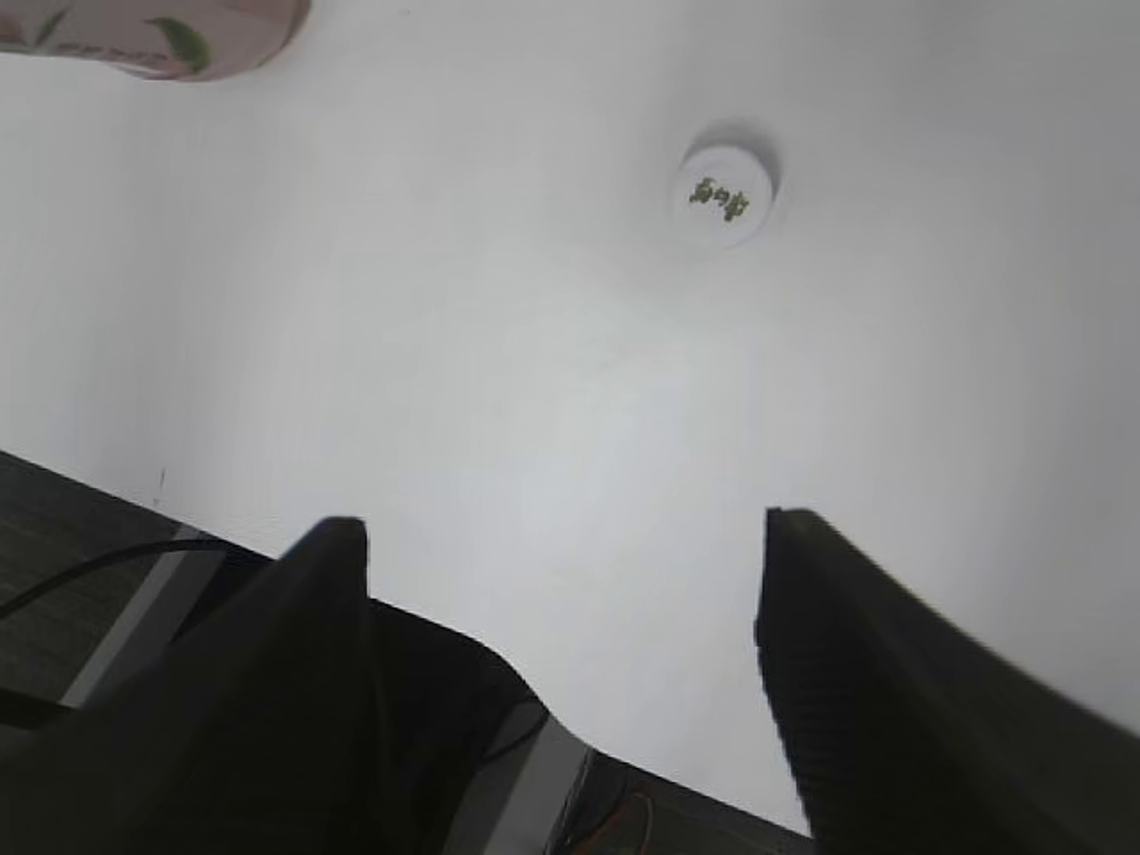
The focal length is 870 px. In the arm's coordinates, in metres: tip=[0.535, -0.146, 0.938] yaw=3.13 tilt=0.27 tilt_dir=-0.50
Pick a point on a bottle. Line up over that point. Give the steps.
Bottle: pixel (161, 40)
Going straight down, the gripper lands at: (679, 330)
Error right in the picture ≈ -0.127 m
Error up in the picture ≈ 0.080 m
Picture right, in the arm's axes = (cos(yaw), sin(yaw)) = (cos(3.13), sin(3.13)) = (-1.000, 0.012)
Picture up, in the arm's axes = (-sin(yaw), cos(yaw)) = (-0.012, -1.000)
Move = error right × picture right + error up × picture up = -0.127 × (-1.000, 0.012) + 0.080 × (-0.012, -1.000) = (0.126, -0.082) m
Target = tip + move = (0.535, -0.146) + (0.126, -0.082) = (0.661, -0.228) m
Distance to move = √(0.126² + (-0.082)²) = 0.150 m
Lined up before moving (within 0.02 m)? 0.150 ≥ 0.02, so no
